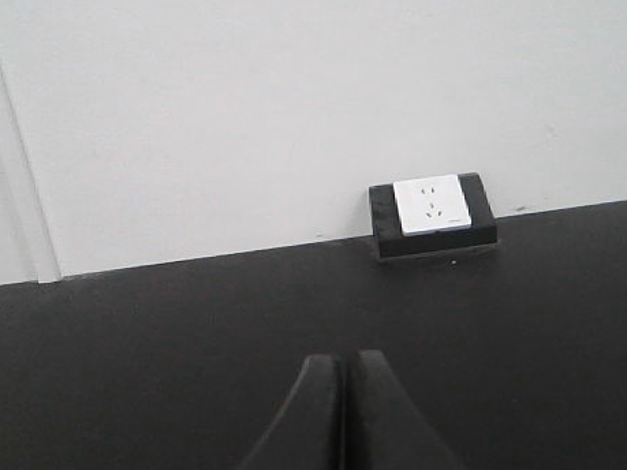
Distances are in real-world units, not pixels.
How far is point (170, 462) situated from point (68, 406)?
5.47 inches

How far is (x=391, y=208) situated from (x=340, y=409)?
2.471 ft

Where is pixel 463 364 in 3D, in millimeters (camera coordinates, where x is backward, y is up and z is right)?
(-570, -109, 127)

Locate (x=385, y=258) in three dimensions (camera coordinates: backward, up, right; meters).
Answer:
(-0.814, -0.029, 0.088)

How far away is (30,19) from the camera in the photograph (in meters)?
0.790

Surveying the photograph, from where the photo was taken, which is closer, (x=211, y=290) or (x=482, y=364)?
(x=482, y=364)

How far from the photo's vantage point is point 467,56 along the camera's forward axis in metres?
0.824

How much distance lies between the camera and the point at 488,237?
81.2cm

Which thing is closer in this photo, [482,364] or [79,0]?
[482,364]

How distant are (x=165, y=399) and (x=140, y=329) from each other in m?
0.149

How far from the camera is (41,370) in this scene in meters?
0.659

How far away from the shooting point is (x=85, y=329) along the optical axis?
0.733 meters

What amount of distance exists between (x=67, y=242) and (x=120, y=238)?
66mm

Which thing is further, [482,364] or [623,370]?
[482,364]

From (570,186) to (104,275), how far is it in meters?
0.619

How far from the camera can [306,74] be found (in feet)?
2.711

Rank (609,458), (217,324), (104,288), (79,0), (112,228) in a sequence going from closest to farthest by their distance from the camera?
(609,458) → (217,324) → (79,0) → (104,288) → (112,228)

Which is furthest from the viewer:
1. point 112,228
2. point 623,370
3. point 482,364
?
point 112,228

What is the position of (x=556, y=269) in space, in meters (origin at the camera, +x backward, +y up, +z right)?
(-0.721, -0.038, 0.262)

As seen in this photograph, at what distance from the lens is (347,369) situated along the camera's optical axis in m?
0.108

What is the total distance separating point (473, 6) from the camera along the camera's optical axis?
801 millimetres

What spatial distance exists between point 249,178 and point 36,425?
40.5cm

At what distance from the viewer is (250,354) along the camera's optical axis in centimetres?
63.7
